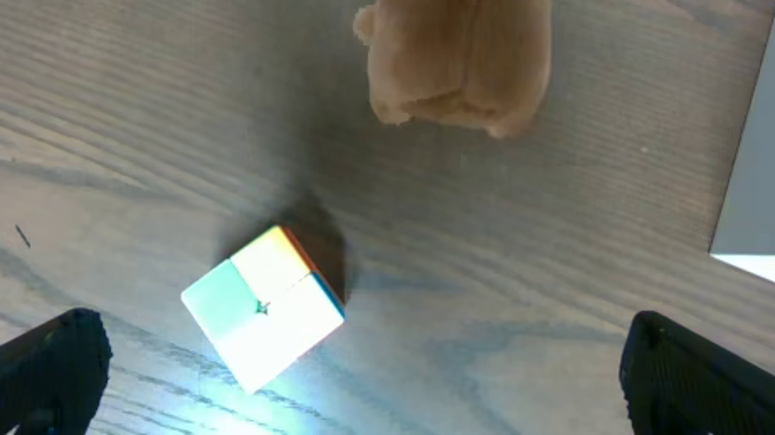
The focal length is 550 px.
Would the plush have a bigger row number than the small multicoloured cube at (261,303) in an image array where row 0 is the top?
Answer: no
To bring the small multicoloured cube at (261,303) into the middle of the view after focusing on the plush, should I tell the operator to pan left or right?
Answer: left
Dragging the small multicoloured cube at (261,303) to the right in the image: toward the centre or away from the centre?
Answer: toward the centre
